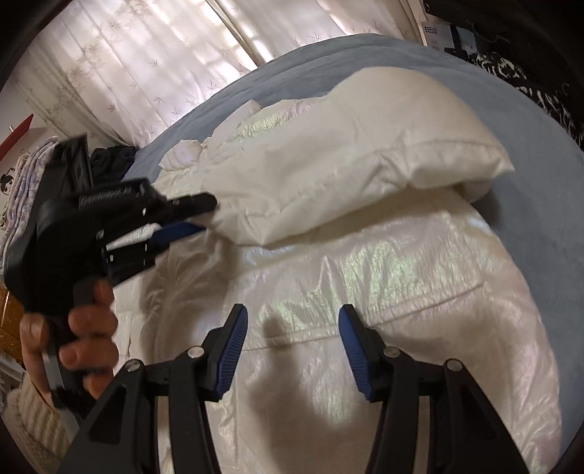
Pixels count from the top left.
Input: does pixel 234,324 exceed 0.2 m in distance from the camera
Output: no
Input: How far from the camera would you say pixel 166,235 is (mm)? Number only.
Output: 159
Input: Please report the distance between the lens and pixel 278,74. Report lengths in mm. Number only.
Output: 529
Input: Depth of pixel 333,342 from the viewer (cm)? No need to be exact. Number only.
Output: 11
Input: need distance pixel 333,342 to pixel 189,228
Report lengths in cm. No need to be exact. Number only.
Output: 14
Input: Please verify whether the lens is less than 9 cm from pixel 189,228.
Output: no
